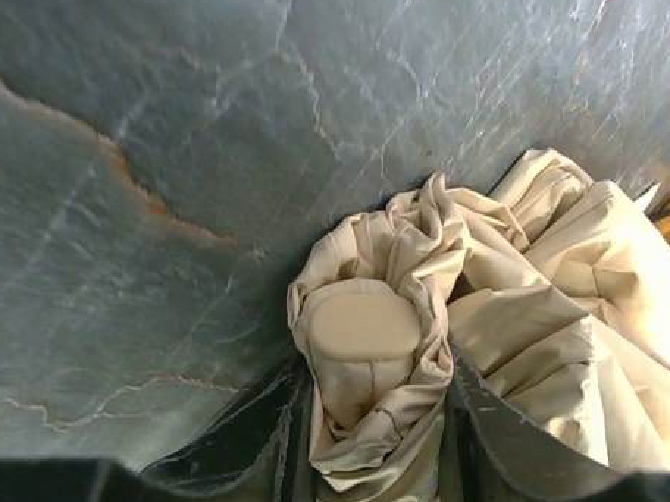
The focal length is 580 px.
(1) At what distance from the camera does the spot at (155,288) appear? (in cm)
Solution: It's about 9.6 cm away.
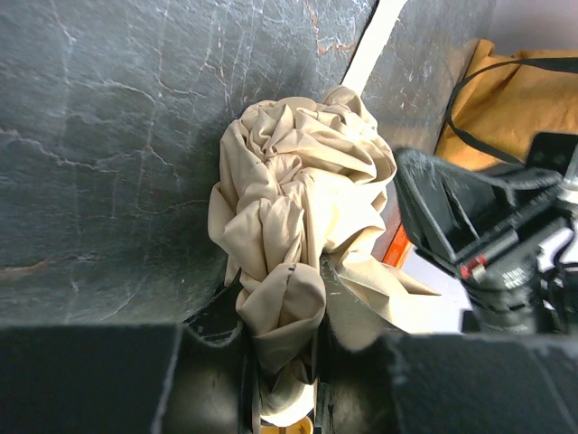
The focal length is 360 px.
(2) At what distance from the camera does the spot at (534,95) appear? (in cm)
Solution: It's about 53.0 cm away.
